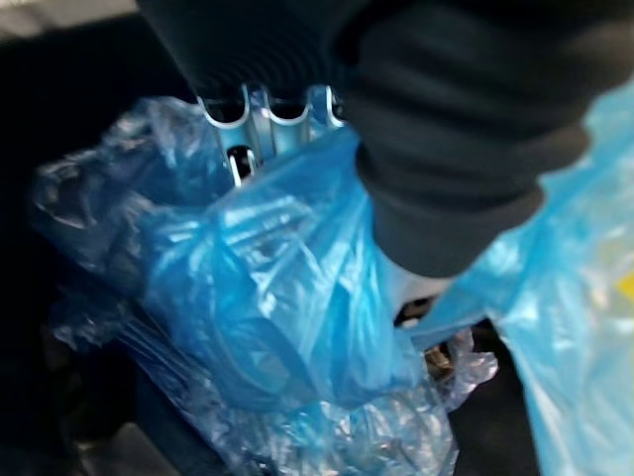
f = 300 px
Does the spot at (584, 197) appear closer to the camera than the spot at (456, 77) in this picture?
No.

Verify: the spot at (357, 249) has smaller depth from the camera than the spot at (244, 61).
No.

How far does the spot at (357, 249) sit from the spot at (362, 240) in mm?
Approximately 3 mm.

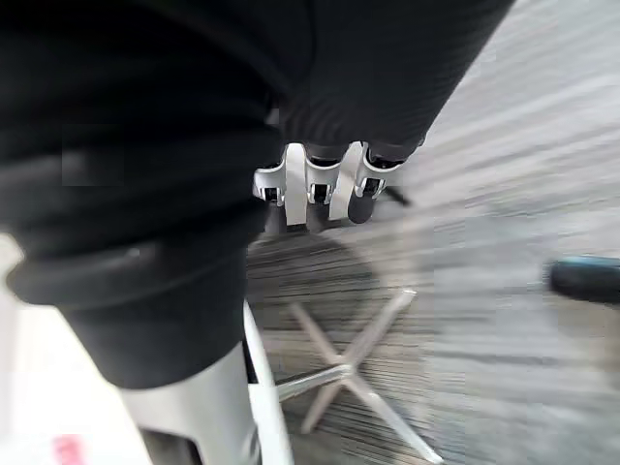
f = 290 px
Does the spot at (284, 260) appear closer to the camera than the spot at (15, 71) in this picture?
No.

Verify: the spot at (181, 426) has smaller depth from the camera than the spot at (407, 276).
Yes.

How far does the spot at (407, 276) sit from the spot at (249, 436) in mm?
Approximately 627 mm.

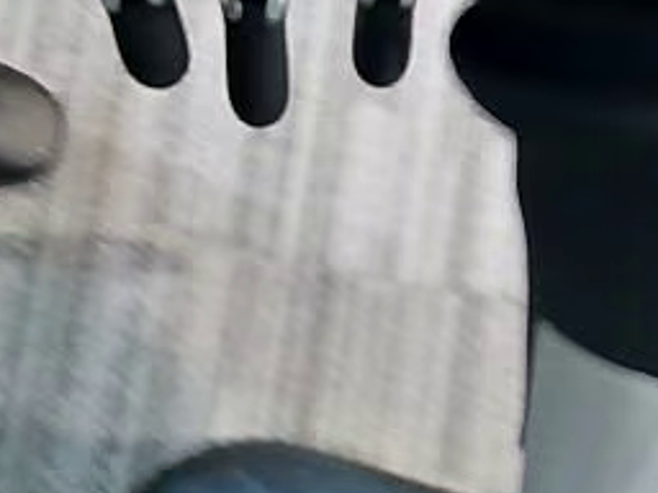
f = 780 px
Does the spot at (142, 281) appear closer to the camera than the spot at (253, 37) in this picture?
No.

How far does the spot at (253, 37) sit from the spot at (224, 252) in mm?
Approximately 309 mm.

